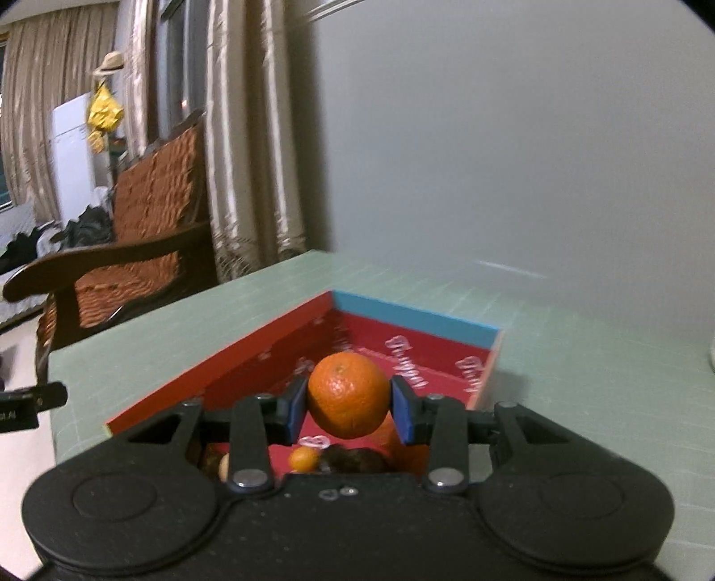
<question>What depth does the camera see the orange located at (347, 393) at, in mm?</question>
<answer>Roughly 115 millimetres.</answer>
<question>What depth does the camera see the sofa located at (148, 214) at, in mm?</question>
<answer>Roughly 1076 millimetres.</answer>
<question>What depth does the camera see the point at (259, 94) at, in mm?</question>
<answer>Roughly 598 millimetres.</answer>
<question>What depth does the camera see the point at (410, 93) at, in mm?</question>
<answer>Roughly 477 millimetres.</answer>
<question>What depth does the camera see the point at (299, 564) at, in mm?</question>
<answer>Roughly 37 millimetres.</answer>
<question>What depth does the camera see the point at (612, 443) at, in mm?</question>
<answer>Roughly 181 millimetres.</answer>
